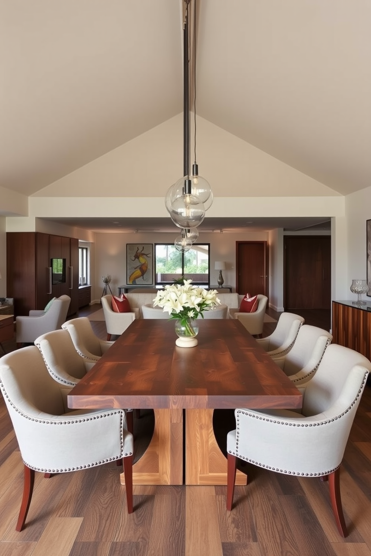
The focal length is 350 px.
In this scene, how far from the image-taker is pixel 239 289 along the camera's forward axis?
10.6 meters

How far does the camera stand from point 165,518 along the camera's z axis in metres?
1.79

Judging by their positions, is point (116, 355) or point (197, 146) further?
point (197, 146)

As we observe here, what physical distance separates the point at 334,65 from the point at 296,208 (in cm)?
342

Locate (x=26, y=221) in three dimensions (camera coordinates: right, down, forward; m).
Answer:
(-2.94, -1.05, 6.40)

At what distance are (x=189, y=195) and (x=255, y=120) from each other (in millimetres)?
3196

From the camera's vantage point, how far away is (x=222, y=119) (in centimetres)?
559

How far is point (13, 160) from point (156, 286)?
6249 millimetres

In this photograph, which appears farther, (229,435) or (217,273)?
(217,273)

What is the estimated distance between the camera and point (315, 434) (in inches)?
63.3

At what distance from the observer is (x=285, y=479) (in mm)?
2127

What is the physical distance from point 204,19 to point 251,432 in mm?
3526

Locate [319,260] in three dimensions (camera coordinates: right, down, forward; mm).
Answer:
(3739, -476, 9656)

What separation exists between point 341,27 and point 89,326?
3101 mm

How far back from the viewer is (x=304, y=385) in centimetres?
214

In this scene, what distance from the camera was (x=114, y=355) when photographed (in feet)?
7.41

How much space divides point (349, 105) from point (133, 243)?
805cm

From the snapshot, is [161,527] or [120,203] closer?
[161,527]

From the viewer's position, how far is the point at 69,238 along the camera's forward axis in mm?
7965

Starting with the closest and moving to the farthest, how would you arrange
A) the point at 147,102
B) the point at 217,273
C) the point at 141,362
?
the point at 141,362
the point at 147,102
the point at 217,273

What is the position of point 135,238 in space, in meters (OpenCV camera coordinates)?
(-1.55, -1.21, 10.72)

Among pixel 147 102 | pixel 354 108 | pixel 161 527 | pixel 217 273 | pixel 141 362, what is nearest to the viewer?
pixel 161 527

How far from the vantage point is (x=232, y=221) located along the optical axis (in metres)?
7.36
